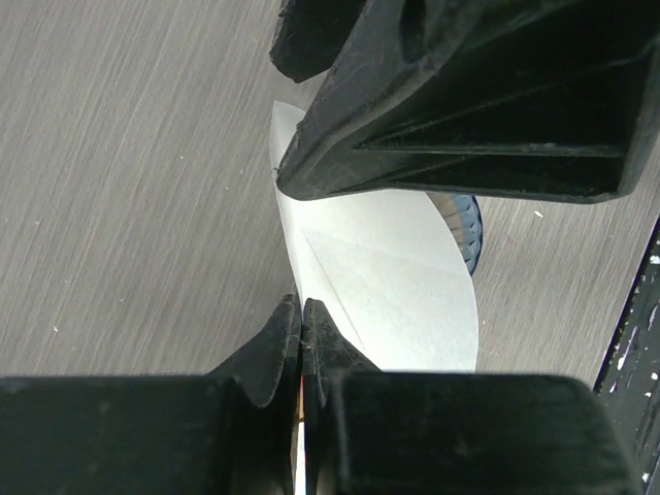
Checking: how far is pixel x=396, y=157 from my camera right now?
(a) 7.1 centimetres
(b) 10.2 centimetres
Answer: b
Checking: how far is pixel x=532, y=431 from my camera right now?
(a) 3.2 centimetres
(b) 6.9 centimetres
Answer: a
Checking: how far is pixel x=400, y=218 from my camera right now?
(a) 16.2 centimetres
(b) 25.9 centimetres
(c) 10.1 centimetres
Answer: a
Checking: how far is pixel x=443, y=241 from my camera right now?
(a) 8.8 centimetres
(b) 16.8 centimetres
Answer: b
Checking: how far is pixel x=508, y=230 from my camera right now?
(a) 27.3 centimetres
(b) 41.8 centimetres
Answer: b
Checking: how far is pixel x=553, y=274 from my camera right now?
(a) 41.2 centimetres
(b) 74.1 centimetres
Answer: a
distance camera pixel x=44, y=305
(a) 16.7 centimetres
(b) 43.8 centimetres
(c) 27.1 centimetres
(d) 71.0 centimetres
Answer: b
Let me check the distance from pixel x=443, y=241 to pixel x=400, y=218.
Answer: 2.0 centimetres
